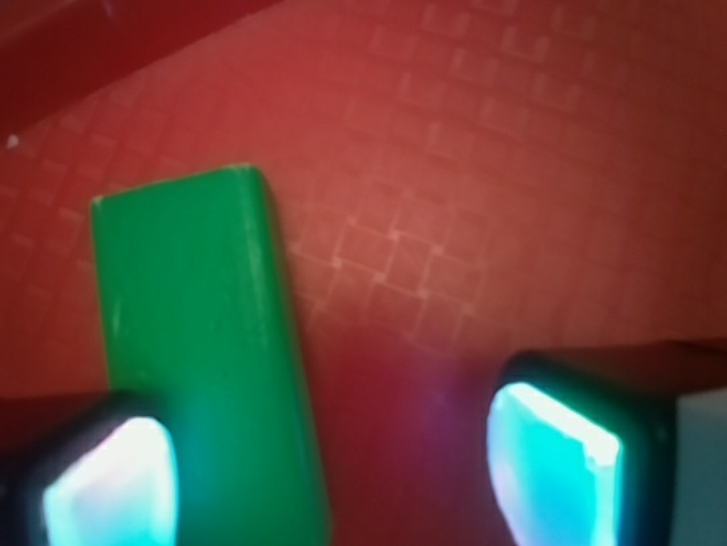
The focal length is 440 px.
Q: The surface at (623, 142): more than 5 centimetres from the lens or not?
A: Yep
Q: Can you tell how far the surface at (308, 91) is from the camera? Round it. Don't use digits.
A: Nine centimetres
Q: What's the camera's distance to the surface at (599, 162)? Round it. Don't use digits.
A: Nine centimetres
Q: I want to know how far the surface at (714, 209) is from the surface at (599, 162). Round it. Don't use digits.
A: Three centimetres
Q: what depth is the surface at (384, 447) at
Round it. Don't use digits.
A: Nine centimetres
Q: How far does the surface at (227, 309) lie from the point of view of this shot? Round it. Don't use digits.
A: Eight centimetres
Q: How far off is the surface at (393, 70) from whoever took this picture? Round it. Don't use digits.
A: Nine centimetres
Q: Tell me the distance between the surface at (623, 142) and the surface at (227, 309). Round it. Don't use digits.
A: Nine centimetres
